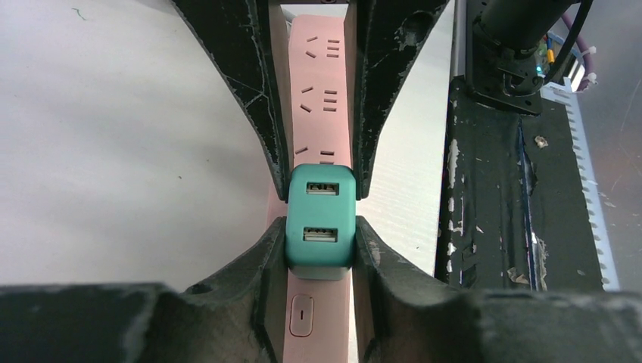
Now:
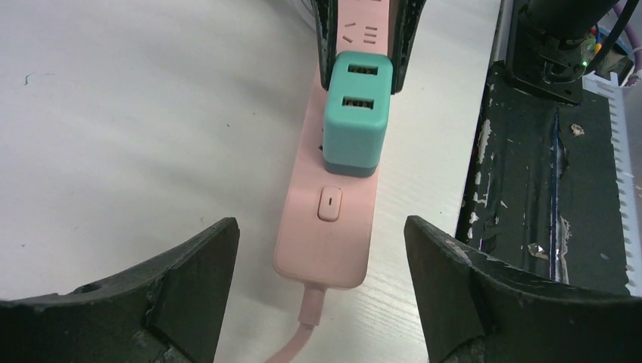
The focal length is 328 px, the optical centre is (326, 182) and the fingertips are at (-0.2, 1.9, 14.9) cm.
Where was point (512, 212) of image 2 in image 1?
[489, 236]
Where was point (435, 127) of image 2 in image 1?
[403, 153]
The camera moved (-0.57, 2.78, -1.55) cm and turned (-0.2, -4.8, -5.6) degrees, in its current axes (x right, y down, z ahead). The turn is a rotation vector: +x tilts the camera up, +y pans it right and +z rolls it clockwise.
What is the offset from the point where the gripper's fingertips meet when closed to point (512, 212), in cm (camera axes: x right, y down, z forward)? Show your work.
In image 1: (489, 236)
Lens distortion: small
Without the rotation = (489, 236) rotated by (0.2, 4.8, 5.6) degrees = (518, 255)
Shift in y = 255 - 212 = 43 px
Pixels from centre = 255 - 182 = 73 px
Depth = (focal length * move down - pixels from centre * move ahead) / shift = (328 * 2.78 - 73 * (-1.55)) / 43 = (911.84 - (-113.15)) / 43 = 1024.99 / 43 = 23.8 cm
Right of the camera ~ 13.7 cm
Down from the camera ~ 2.2 cm
Offset = (right, down, depth) - fingertips = (13.7, 2.2, 23.8) - (-0.2, 1.9, 14.9) = (13.9, 0.3, 8.9) cm
Would closing now pinch that exact spot? no
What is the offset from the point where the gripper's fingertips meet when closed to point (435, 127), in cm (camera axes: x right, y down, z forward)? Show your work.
In image 1: (403, 153)
Lens distortion: small
Without the rotation = (403, 153) rotated by (0.2, 4.8, 5.6) degrees = (435, 160)
Shift in y = 160 - 127 = 33 px
Pixels from centre = 160 - 182 = -22 px
Depth = (focal length * move down - pixels from centre * move ahead) / shift = (328 * 2.78 - (-22) * (-1.55)) / 33 = (911.84 - 34.1) / 33 = 877.74 / 33 = 26.6 cm
Right of the camera = (x - centre x) * depth / focal length = (435 - 326) * 26.6 / 328 = 8.8 cm
Down from the camera = (y - centre y) * depth / focal length = (127 - 182) * 26.6 / 328 = -4.5 cm
Offset = (right, down, depth) - fingertips = (8.8, -4.5, 26.6) - (-0.2, 1.9, 14.9) = (9.0, -6.4, 11.7) cm
Would closing now pinch that exact spot? no
